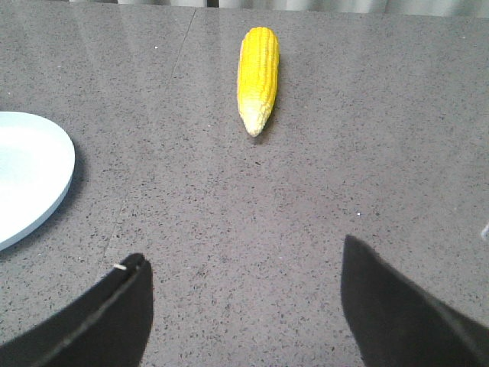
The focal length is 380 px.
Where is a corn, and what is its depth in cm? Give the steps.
Position in the image: (258, 55)
Endpoints: (238, 80), (276, 83)
Apparent span = sqrt((276 - 238)^2 + (83 - 80)^2) = 38 px
Actual span: about 4.5 cm
Distance from the camera = focal length * actual span / apparent span = 380 * 4.5 / 38 = 45.0 cm
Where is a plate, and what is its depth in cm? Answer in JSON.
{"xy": [36, 148], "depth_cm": 39.8}
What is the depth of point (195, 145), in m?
0.410
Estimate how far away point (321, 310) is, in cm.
28.7
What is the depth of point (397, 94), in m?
0.474
